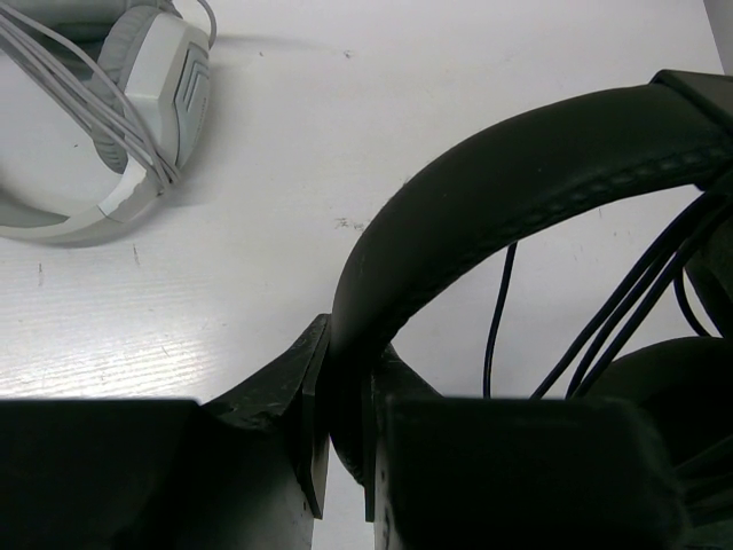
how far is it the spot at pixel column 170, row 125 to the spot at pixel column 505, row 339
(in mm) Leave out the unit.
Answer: 334
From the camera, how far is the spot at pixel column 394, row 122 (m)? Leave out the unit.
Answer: 0.430
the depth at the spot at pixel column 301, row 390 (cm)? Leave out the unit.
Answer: 8.7
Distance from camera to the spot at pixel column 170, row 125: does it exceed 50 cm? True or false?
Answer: false
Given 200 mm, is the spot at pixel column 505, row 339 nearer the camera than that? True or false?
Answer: false
